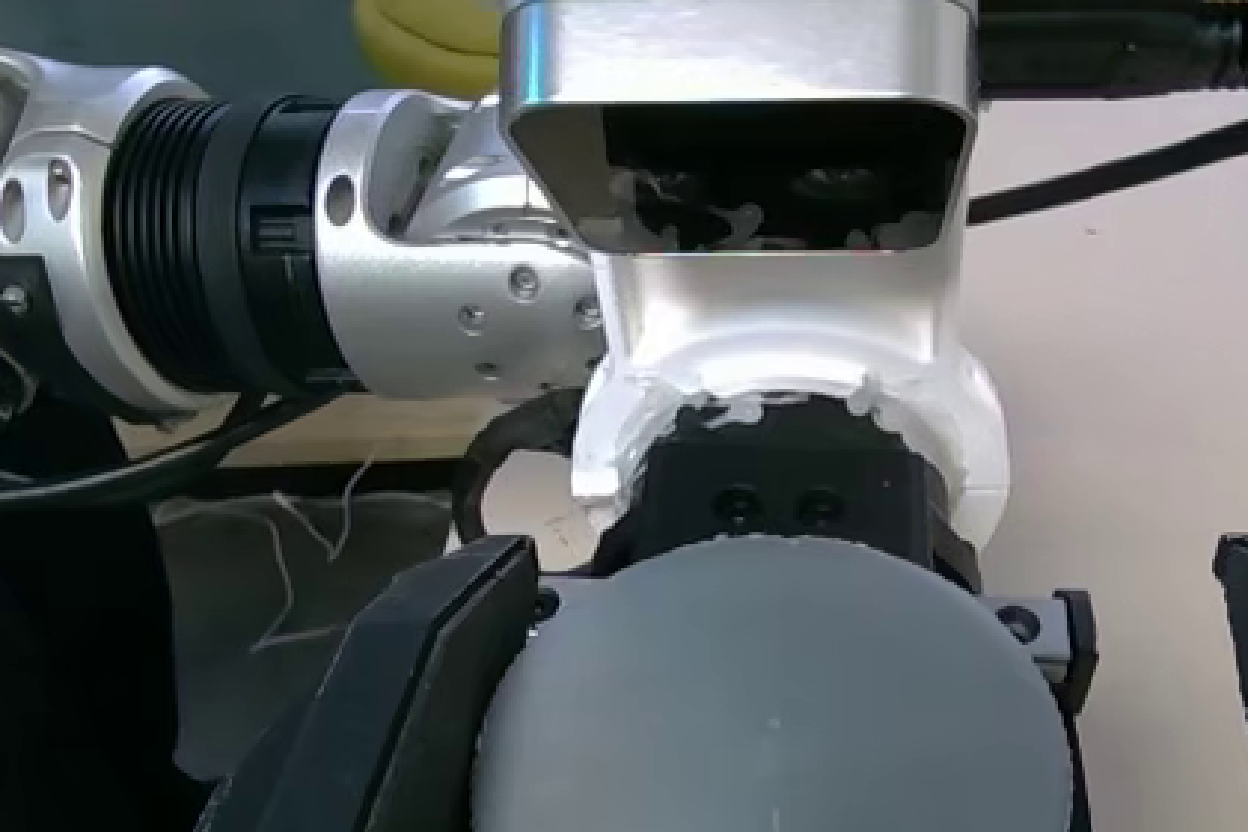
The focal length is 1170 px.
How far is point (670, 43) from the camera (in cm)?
11.9
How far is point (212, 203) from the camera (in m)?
0.207
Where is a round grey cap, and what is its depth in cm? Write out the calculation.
Position in the image: (777, 765)
Opposite edges: (475, 818), (1072, 787)
Size in pixels = √((1072 − 475)² + (818 − 787)²) = 598 px
Physical size ≈ 5.0 cm
Depth = focal length × physical size ÷ size in pixels = 1170 × 5.0 ÷ 598 = 9.8 cm
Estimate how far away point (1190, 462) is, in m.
0.388
